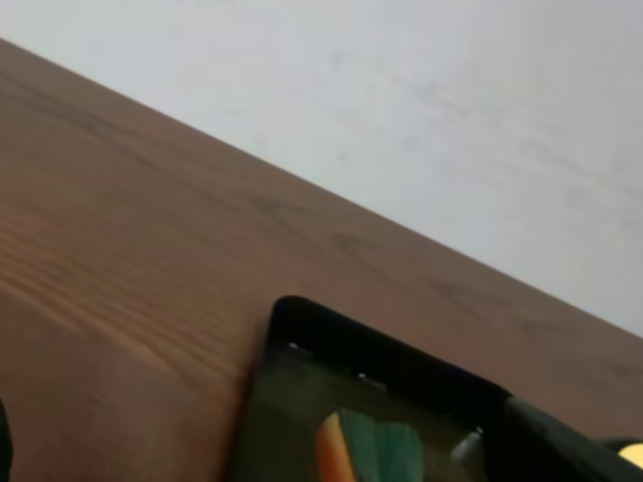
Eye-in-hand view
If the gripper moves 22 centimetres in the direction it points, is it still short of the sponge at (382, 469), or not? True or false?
false
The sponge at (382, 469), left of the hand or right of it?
right
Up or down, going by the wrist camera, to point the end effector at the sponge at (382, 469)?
down
